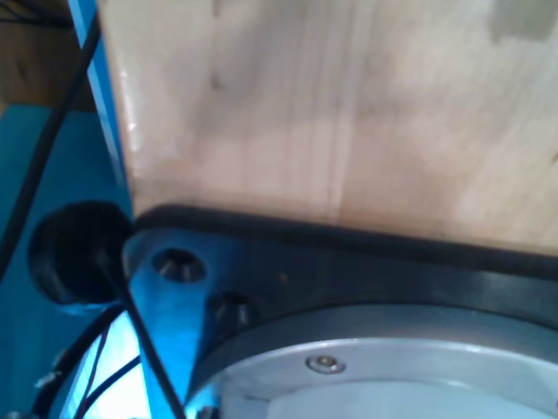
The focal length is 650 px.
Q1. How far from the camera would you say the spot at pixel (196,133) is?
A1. roughly 120 mm

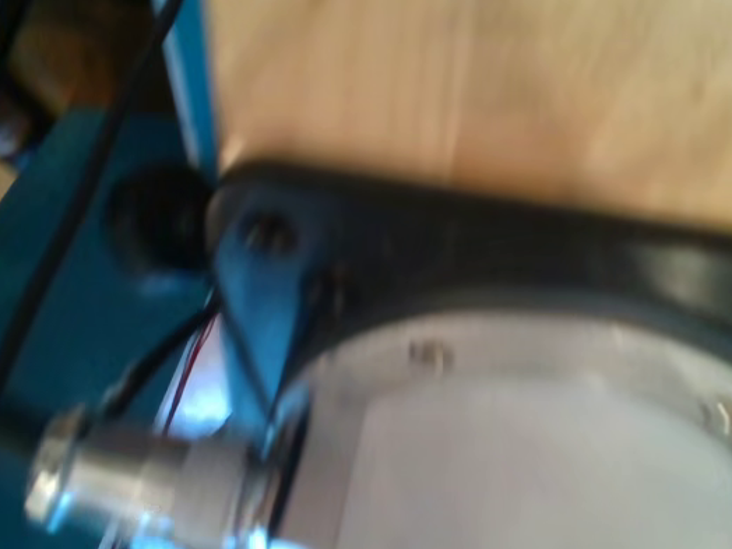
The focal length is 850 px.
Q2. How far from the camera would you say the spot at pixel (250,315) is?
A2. roughly 173 mm

